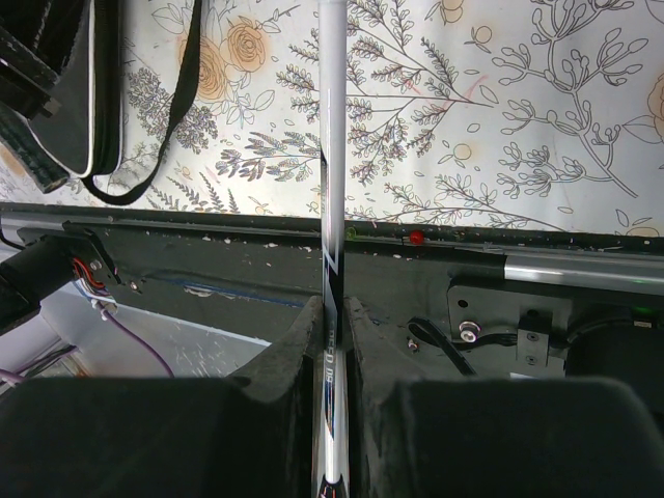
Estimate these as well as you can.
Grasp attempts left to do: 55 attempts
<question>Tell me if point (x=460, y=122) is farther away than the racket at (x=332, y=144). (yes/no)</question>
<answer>yes</answer>
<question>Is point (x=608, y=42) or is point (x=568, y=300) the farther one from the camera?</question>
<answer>point (x=568, y=300)</answer>
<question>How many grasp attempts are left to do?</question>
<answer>55 attempts</answer>
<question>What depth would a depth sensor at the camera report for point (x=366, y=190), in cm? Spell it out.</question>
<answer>twenty-five centimetres</answer>
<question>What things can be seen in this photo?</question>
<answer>White and black slim object, black jaws, floral surface, black bag-like item with strap, dark rail, wires</answer>
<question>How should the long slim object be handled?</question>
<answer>Grip it firmly but gently, and avoid bending it</answer>
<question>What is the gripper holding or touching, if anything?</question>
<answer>A long, slim white and black object, possibly a racket seen edge-on</answer>
